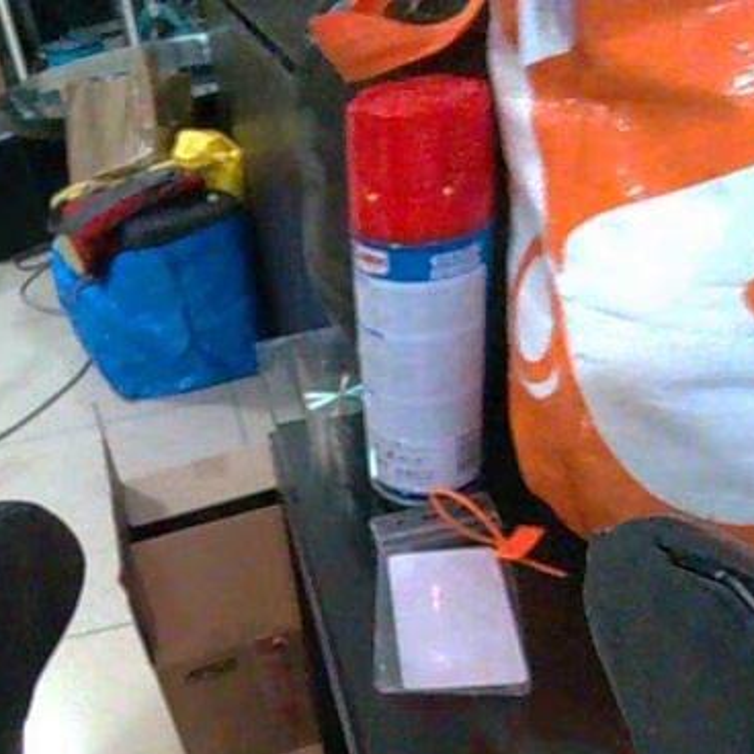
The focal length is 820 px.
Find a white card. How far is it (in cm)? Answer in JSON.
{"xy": [457, 636], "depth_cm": 37.4}
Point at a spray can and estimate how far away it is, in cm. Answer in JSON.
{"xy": [423, 175], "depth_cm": 32.6}
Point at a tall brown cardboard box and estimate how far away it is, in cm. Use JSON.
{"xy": [203, 537], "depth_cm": 91.5}
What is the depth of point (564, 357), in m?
0.294
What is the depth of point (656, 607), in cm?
8.4
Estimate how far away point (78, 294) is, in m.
1.570
